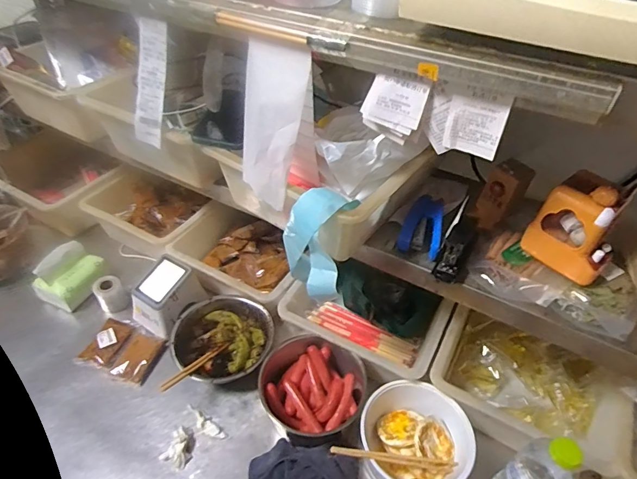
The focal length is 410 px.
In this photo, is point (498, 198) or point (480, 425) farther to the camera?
point (480, 425)

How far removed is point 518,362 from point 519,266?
33.7cm

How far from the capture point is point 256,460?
2.154 ft

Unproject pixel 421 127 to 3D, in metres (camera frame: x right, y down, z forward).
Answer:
(0.112, -0.122, 0.449)

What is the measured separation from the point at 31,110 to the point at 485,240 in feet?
2.887

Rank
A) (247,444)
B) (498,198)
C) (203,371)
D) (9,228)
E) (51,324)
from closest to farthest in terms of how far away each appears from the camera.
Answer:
(498,198) → (247,444) → (203,371) → (51,324) → (9,228)

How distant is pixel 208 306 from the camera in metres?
0.822

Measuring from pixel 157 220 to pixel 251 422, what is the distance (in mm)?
570

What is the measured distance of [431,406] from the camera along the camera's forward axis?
706mm

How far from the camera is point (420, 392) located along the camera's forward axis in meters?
0.723

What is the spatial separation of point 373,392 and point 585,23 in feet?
1.827

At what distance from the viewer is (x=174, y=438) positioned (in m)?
0.694

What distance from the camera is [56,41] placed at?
0.908 metres

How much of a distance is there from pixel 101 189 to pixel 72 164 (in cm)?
33.0

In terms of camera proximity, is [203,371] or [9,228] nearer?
[203,371]

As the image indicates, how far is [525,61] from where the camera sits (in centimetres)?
36.0

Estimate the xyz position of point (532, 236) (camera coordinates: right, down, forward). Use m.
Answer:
(0.280, -0.004, 0.541)

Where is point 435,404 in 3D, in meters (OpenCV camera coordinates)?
(0.200, 0.282, 0.708)

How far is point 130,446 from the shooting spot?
0.685 metres

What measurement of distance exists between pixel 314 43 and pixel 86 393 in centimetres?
69.6

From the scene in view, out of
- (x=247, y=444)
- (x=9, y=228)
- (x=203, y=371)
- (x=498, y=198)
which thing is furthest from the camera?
(x=9, y=228)

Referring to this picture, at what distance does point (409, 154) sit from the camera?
567 millimetres

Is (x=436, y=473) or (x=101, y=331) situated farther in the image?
(x=101, y=331)
